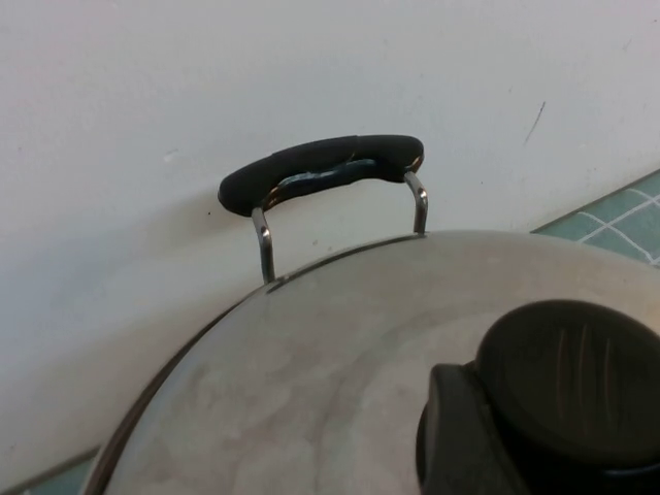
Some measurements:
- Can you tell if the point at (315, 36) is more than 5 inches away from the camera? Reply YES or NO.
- YES.
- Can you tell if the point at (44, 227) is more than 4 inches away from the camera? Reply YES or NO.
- YES.
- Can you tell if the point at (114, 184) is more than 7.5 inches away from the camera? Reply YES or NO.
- YES.
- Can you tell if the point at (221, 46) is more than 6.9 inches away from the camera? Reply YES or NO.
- YES.
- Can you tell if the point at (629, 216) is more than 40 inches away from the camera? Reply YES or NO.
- NO.
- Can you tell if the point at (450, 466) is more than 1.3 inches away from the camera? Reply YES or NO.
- YES.
